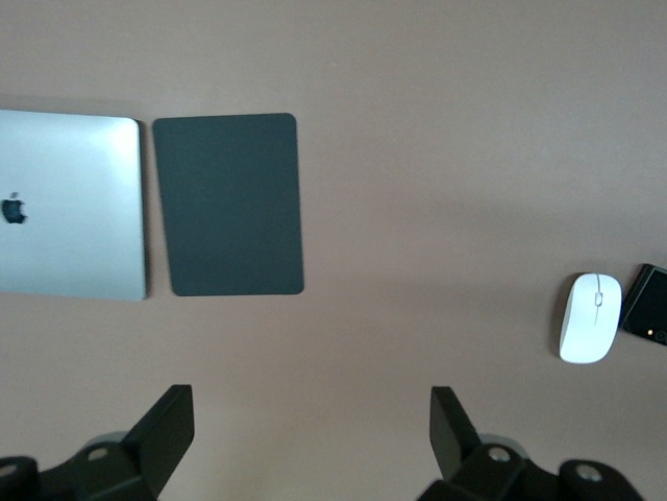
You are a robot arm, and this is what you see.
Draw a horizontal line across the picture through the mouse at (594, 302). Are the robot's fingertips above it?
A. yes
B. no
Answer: B
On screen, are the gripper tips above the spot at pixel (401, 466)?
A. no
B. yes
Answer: B
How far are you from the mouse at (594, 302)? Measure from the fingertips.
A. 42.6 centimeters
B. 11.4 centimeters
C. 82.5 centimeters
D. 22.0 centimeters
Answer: A
